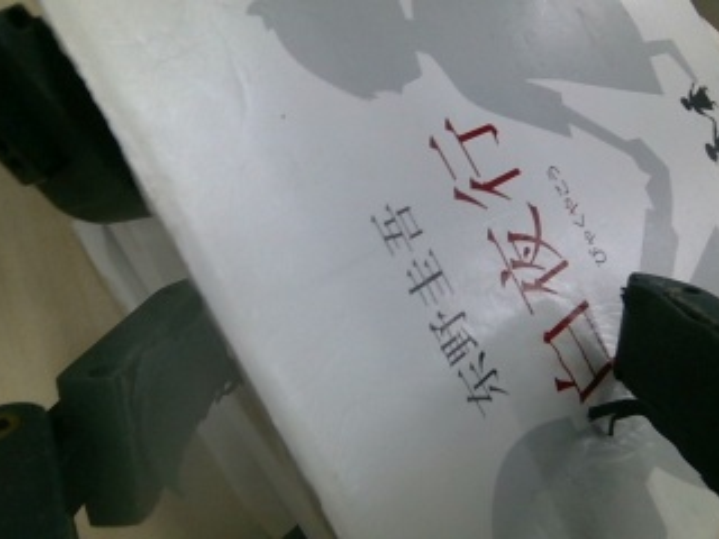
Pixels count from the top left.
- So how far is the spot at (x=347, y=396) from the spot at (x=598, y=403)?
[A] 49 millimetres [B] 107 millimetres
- [A]
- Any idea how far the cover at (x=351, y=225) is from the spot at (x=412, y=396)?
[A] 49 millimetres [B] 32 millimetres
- [B]
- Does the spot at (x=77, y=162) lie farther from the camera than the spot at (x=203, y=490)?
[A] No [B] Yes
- [A]
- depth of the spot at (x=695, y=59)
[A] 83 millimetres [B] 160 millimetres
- [B]
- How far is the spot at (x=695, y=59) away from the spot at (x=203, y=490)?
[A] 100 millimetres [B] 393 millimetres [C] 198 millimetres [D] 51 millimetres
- [C]
